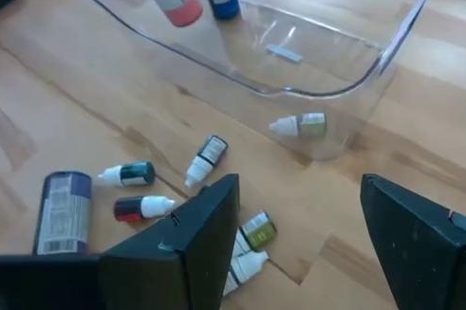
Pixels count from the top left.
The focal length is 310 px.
to point at the printed white label seen at 65,218 how must the gripper move in left right and up down
Answer in a sentence. Along its own axes, the gripper should go toward the printed white label seen at 65,218 by 174 millimeters left and 84 millimeters down.
What lateral offset do the fingertips have to make up to be aligned with the white cap seen at 284,126? Answer in a sentence. With respect to the gripper tips, the lateral displacement of the white cap seen at 284,126 is 6 millimeters left.
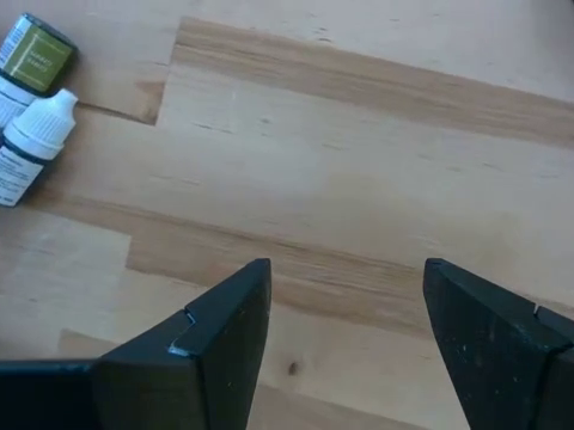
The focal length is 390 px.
to point at the white label seen at 1,184 how must the gripper move in left right and up down
Answer in a sentence. Along its own axes, the gripper should go toward the white label seen at 1,184 by 124 millimeters left and 18 millimeters up.
What lateral offset do the fingertips have to make up to be aligned with the white cap seen at 4,100? Answer in a sentence. With respect to the gripper tips, the lateral displacement of the white cap seen at 4,100 is 123 millimeters left.
